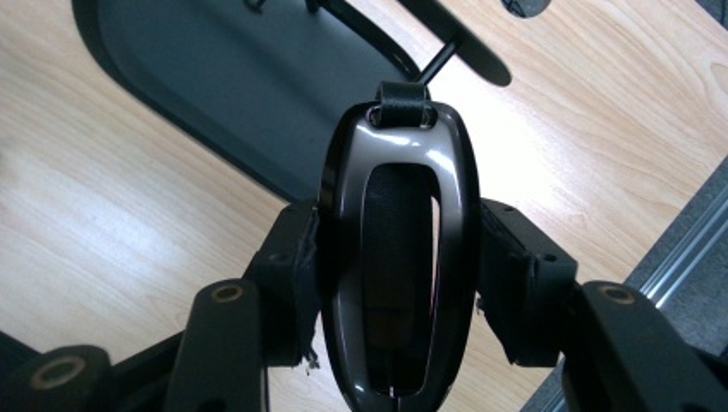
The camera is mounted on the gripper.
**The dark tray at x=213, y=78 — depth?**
around 311 mm

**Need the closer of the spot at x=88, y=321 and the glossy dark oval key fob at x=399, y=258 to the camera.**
the glossy dark oval key fob at x=399, y=258

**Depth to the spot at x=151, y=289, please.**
around 335 mm

